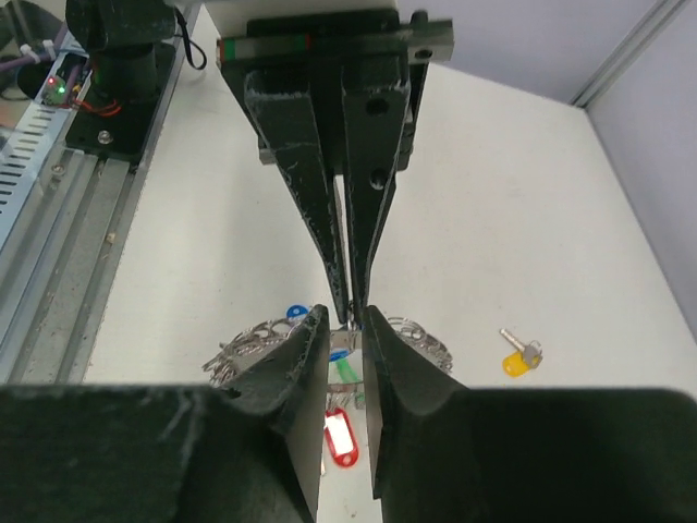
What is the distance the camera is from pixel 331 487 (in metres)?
0.333

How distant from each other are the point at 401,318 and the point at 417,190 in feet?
0.636

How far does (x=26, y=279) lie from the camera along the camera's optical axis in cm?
34.6

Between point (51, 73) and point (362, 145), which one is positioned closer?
point (362, 145)

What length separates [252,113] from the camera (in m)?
0.140

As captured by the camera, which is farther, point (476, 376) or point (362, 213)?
point (476, 376)

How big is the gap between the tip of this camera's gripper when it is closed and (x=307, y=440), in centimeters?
7.1

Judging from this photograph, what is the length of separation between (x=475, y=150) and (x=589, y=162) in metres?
0.235

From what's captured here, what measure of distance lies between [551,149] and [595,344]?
1.144 ft

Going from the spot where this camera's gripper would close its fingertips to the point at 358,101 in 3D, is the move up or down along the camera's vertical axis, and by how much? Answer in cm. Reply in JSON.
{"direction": "up", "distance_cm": 7.0}

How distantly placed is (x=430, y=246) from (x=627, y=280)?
0.992 ft

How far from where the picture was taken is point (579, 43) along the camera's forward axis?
29.65 inches

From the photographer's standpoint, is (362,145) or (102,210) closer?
(362,145)

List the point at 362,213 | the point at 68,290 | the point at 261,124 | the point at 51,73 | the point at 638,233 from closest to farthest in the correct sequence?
the point at 261,124 < the point at 362,213 < the point at 68,290 < the point at 51,73 < the point at 638,233

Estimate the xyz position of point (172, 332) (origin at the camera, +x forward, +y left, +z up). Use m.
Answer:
(0.357, 0.150, -0.058)

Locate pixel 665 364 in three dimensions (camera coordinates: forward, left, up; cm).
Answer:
(51.5, -38.8, -12.3)

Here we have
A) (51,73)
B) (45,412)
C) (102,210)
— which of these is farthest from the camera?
(51,73)

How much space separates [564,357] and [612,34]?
0.618 m

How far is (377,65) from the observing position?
0.441 feet

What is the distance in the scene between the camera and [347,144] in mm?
154

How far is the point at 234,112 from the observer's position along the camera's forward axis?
515mm

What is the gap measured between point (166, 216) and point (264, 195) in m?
0.103

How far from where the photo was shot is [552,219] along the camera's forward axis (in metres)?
0.598

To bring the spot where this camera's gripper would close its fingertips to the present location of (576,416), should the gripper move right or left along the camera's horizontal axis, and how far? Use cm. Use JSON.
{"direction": "right", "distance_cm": 1.9}

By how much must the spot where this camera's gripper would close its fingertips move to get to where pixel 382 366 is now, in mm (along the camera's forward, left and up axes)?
(-58, -8, -4)

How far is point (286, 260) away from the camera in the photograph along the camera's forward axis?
16.86 inches

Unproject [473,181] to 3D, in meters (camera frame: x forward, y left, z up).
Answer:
(0.587, -0.171, 0.115)
